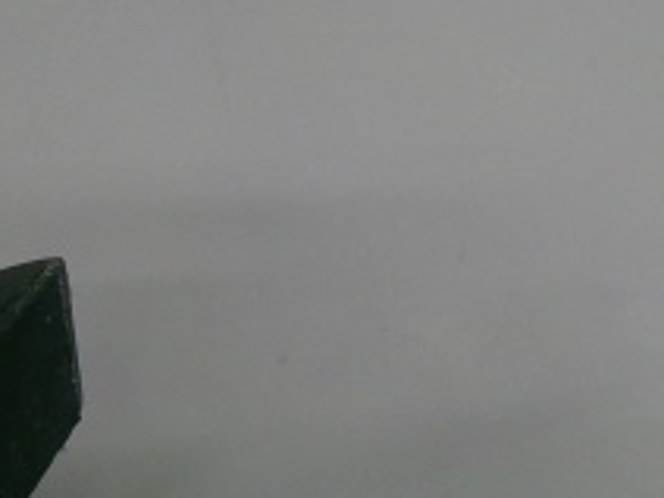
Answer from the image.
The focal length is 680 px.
Estimate the camera's range to the spot at (289, 64). Answer: 251 millimetres.
Distance from camera to the tabletop at (424, 98) minus distance to the spot at (280, 289): what is it? Answer: 54 millimetres.
What distance is the spot at (540, 170) from the camera at? Answer: 231 millimetres.
